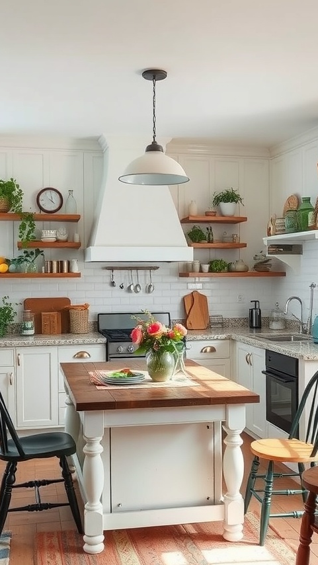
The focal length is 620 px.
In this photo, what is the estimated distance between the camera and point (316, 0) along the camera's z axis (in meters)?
3.04

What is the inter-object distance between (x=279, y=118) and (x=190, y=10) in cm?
224

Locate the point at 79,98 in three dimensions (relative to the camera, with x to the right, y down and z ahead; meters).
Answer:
(-0.59, -1.35, 4.60)

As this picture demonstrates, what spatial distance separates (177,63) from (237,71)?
427mm

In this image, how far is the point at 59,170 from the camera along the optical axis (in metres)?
5.98

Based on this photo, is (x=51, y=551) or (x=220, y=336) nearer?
(x=51, y=551)

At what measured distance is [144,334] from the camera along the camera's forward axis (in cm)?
349

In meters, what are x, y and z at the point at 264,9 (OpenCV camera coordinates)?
(0.53, -1.36, 3.12)

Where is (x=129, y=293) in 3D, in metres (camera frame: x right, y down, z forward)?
(-0.29, 0.11, 6.13)

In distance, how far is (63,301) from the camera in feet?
19.7

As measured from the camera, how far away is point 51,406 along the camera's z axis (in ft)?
17.7

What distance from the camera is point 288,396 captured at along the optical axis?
4.57 m

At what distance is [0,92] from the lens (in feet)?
14.6

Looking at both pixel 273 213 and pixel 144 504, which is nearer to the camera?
pixel 144 504

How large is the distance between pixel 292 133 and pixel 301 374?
2.45 m

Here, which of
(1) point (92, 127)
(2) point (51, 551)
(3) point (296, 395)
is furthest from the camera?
(1) point (92, 127)

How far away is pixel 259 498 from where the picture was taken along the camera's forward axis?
3.30m

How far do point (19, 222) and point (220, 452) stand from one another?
10.9ft

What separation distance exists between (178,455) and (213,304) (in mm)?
3082

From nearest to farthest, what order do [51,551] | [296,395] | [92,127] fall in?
[51,551]
[296,395]
[92,127]

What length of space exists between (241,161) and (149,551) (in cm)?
424

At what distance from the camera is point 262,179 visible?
6444mm

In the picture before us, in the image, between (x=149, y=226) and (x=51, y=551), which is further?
(x=149, y=226)
